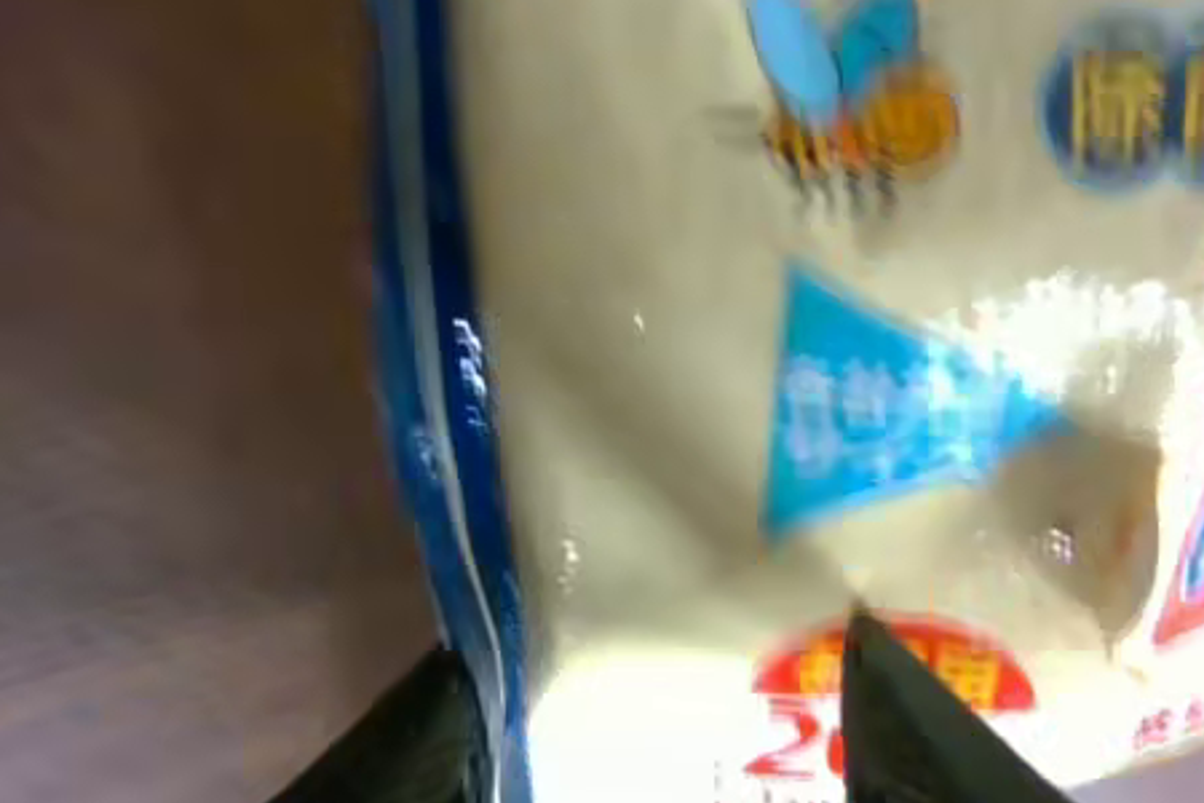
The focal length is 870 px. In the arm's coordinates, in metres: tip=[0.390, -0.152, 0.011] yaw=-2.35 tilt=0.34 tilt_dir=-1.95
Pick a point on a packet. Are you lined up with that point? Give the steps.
Packet: at (967, 311)
Spot straight below the gripper: (627, 587)
Offset right in the picture ≈ 0.044 m
Offset up in the picture ≈ 0.034 m
Picture right, in the arm's axes = (cos(yaw), sin(yaw)) = (cos(-2.35), sin(-2.35)) = (-0.703, -0.711)
Picture up, in the arm's axes = (-sin(yaw), cos(yaw)) = (0.711, -0.703)
Move = offset right × picture right + offset up × picture up = 0.044 × (-0.703, -0.711) + 0.034 × (0.711, -0.703) = (-0.007, -0.055) m
Goal = tip + move = (0.390, -0.152) + (-0.007, -0.055) = (0.383, -0.207) m
Distance to move = √((-0.007)² + (-0.055)²) = 0.055 m
Lined up (within 0.02 m)? 0.055 ≥ 0.02, so no
